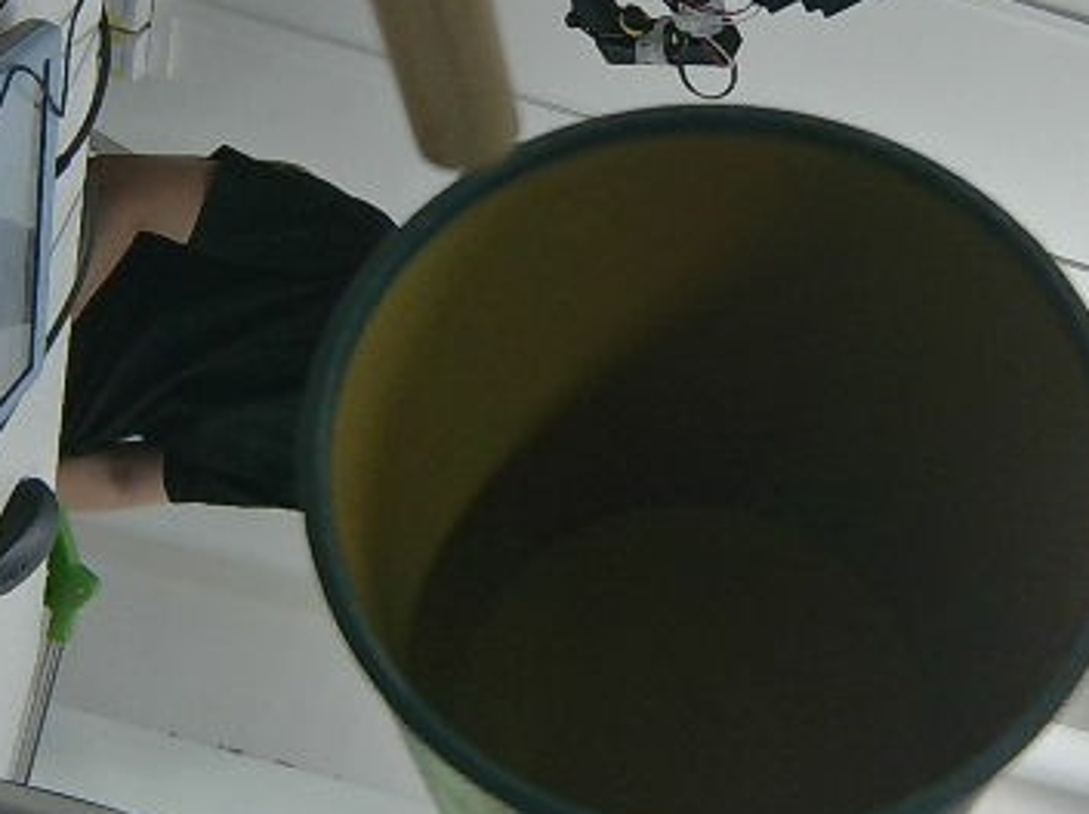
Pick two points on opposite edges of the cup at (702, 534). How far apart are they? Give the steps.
True size ≈ 7.6 cm
Edge pixels: (355, 288), (1013, 756)
Size in the image = √((1013 − 355)² + (756 − 288)²) = 807 px
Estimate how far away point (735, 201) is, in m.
0.159
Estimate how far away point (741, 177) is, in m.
0.156
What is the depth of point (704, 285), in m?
0.169
